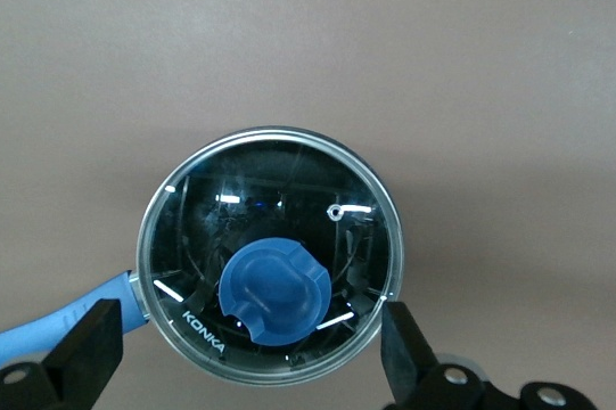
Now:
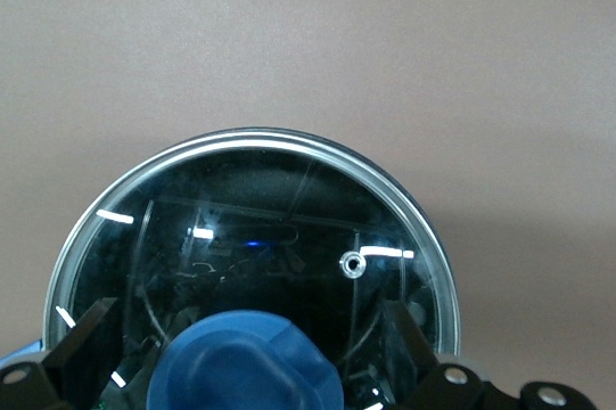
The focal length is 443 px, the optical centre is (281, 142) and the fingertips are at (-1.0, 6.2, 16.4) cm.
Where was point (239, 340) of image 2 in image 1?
[270, 254]
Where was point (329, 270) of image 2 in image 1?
[320, 216]
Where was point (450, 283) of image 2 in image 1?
[398, 223]
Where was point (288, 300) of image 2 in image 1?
[295, 234]
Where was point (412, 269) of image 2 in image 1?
[372, 215]
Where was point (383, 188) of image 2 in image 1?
[354, 164]
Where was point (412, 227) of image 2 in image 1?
[374, 189]
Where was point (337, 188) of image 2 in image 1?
[324, 163]
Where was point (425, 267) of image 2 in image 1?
[381, 213]
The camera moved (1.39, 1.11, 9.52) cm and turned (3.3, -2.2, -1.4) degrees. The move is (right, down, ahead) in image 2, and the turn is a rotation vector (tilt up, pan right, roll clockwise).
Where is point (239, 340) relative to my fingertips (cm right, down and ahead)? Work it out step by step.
Match in image 1: (270, 254)
Lens distortion: small
Without the rotation = (270, 254) rotated by (-3.3, 2.2, 1.4) degrees = (284, 281)
Shift in y = 281 - 340 = -59 px
Pixels from centre = 281 - 142 = 139 px
Depth = (focal length * move down - pixels from centre * move ahead) / shift = (443 * 1.11 - 139 * 9.52) / (-59) = (491.73 - 1323.28) / (-59) = -831.55 / (-59) = 14.1 cm
Right of the camera = (x - centre x) * depth / focal length = (239 - 281) * 14.1 / 443 = -1.3 cm
Down from the camera = (y - centre y) * depth / focal length = (340 - 142) * 14.1 / 443 = 6.3 cm
Offset = (right, down, depth) - fingertips = (-1.3, 6.3, 14.1) - (-1.0, 6.2, 16.4) = (-0.3, 0.1, -2.3) cm
Between the fingers? yes
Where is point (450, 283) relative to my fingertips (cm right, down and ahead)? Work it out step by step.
Match in image 1: (398, 223)
Lens distortion: small
Without the rotation = (398, 223) rotated by (-3.3, 2.2, 1.4) degrees = (416, 254)
Shift in x = 416 - 450 = -34 px
Pixels from centre = 416 - 281 = 135 px
Depth = (focal length * move right - pixels from centre * move ahead) / shift = (443 * 1.39 - 135 * 9.52) / (-34) = (615.77 - 1285.2) / (-34) = -669.43 / (-34) = 19.7 cm
Right of the camera = (x - centre x) * depth / focal length = (450 - 281) * 19.7 / 443 = 7.5 cm
Down from the camera = (y - centre y) * depth / focal length = (283 - 142) * 19.7 / 443 = 6.3 cm
Offset = (right, down, depth) - fingertips = (7.5, 6.3, 19.7) - (-1.0, 6.2, 16.4) = (8.5, 0.1, 3.3) cm
Between the fingers? no
